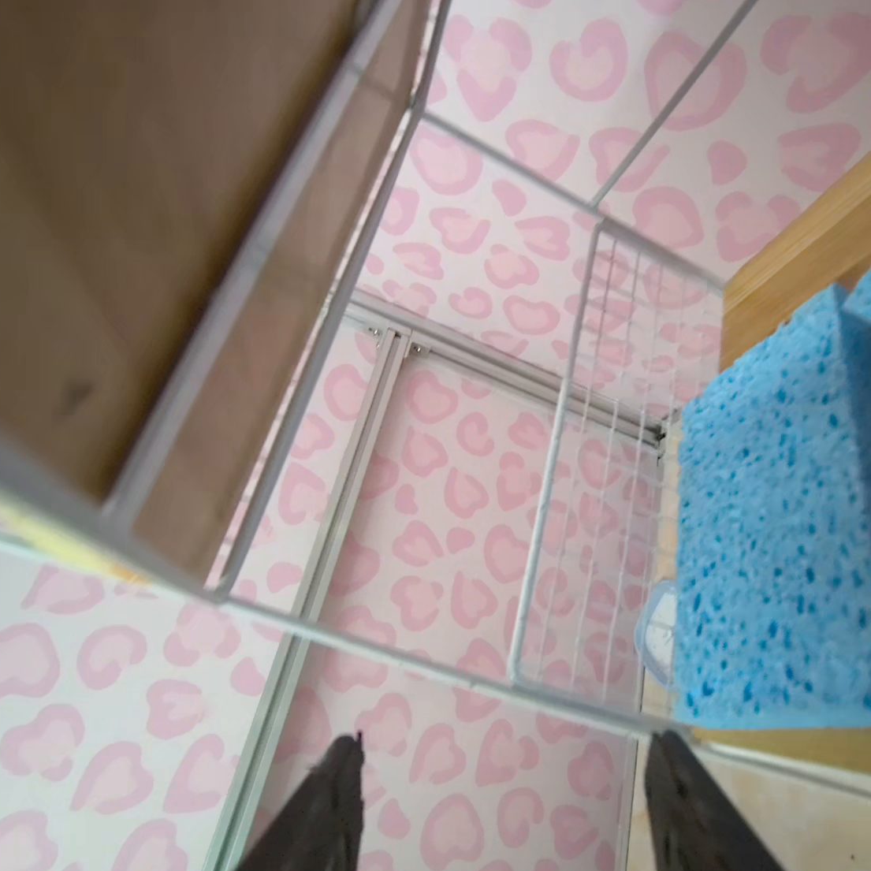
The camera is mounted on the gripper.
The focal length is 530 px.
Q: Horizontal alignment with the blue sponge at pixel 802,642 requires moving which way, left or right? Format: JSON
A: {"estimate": "right"}
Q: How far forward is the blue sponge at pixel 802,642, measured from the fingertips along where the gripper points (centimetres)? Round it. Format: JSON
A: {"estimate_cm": 4}
